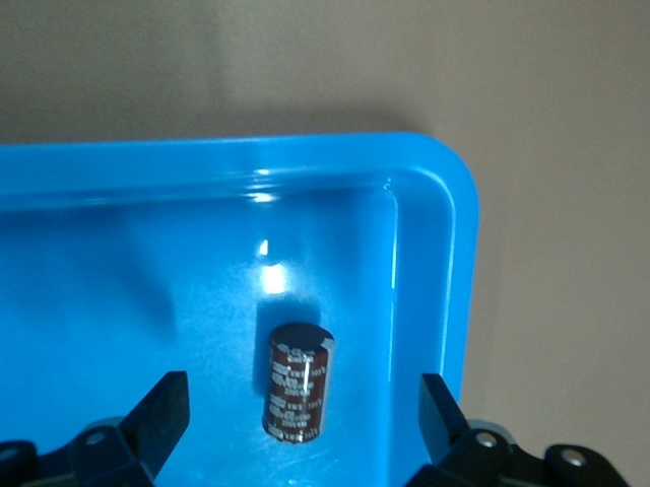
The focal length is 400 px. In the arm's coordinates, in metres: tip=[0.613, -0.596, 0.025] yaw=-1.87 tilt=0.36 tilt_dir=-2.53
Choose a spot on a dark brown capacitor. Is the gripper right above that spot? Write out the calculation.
Dark brown capacitor: pixel (297, 380)
Spot straight below the gripper: (302, 392)
Gap right in the image ≈ -0.002 m
Gap up in the image ≈ 0.006 m
Image right, in the arm's axes = (cos(yaw), sin(yaw)) = (cos(-1.87), sin(-1.87)) = (-0.295, -0.956)
Image up, in the arm's axes = (-sin(yaw), cos(yaw)) = (0.956, -0.295)
Move = gap right × image right + gap up × image up = -0.002 × (-0.295, -0.956) + 0.006 × (0.956, -0.295) = (0.006, 0.000) m
Target = tip + move = (0.613, -0.596) + (0.006, 0.000) = (0.619, -0.596) m
Distance to move = √(0.006² + 0.000²) = 0.006 m
Lined up (within 0.02 m)? 0.006 < 0.02, so yes
